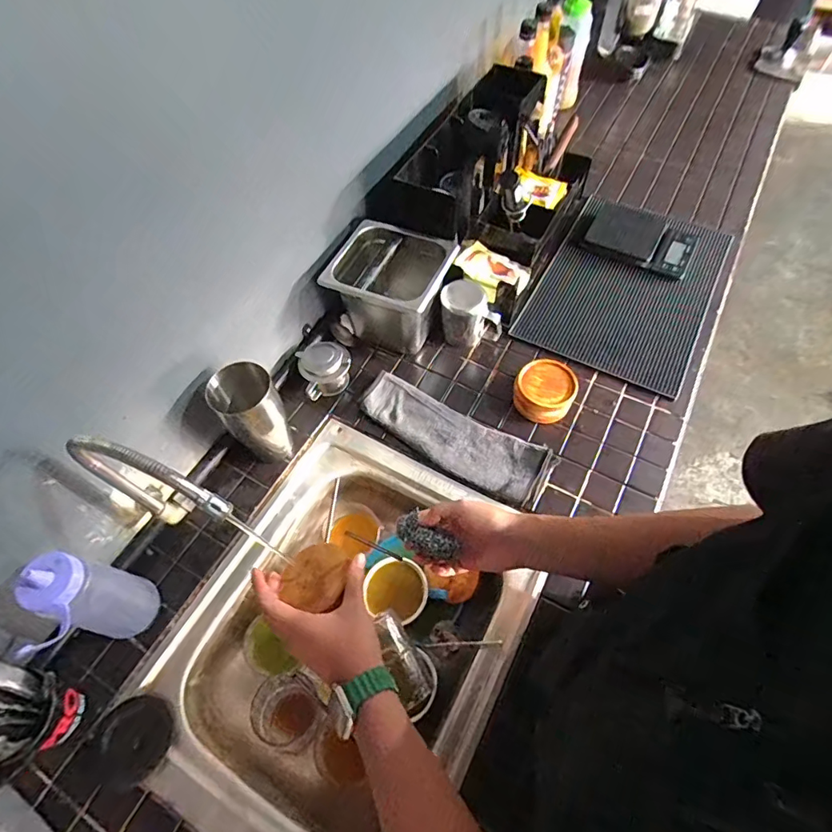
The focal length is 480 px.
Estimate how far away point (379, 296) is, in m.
0.739
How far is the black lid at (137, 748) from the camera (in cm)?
56.1
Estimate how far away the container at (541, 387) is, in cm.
76.9
